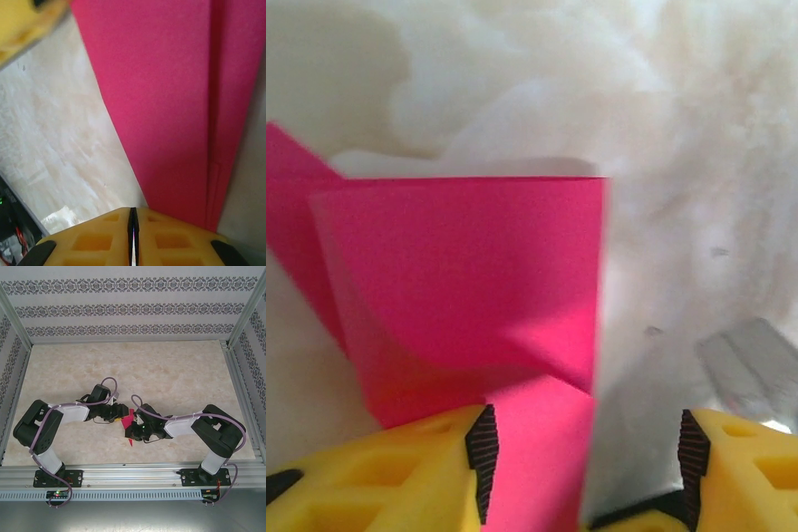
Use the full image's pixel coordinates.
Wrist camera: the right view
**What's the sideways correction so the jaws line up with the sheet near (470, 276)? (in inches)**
Maybe 0.9 inches to the left.

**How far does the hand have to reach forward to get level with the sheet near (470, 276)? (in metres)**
Around 0.007 metres forward.

